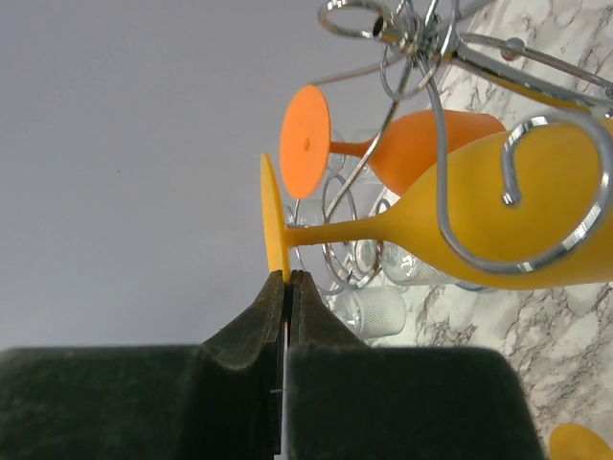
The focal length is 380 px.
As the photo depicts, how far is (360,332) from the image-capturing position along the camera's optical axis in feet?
1.547

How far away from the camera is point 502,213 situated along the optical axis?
6.07 inches

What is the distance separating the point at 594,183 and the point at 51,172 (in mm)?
684

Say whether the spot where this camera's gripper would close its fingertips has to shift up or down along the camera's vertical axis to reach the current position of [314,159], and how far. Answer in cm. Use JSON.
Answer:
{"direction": "up", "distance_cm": 6.7}

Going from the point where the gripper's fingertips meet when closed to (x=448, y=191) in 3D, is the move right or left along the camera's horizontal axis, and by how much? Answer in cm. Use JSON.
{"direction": "right", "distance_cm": 6.7}

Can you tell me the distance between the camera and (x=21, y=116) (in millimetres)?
518

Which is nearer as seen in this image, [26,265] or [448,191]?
[448,191]

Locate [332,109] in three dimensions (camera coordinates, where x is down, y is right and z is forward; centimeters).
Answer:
(-20.6, 3.9, 63.0)

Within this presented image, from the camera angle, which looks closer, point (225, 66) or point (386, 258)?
point (386, 258)

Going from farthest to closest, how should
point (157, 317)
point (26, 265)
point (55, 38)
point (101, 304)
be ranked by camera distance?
point (157, 317) → point (101, 304) → point (26, 265) → point (55, 38)

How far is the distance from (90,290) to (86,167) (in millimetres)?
317

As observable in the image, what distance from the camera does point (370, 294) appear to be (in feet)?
1.578

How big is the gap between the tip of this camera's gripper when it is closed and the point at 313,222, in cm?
39.1

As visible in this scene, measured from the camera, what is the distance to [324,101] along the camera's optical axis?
22.7cm

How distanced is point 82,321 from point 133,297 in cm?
13.7

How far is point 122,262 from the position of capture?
75.4cm

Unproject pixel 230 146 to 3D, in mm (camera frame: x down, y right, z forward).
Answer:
(-146, -134, 634)

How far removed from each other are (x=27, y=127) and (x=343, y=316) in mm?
517

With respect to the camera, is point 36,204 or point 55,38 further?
point 36,204

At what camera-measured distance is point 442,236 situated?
16.0cm

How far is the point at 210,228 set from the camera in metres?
0.752

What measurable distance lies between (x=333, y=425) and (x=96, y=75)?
605 mm

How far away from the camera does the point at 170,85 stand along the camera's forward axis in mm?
540

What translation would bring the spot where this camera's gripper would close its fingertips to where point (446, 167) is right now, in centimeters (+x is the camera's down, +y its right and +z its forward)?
(-4.9, 6.7, 1.8)

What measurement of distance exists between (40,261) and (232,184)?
1.283ft

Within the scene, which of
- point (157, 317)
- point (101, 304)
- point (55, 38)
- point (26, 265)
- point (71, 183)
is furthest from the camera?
point (157, 317)

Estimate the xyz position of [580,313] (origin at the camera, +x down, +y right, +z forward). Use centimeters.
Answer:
(8.9, 29.7, 40.6)
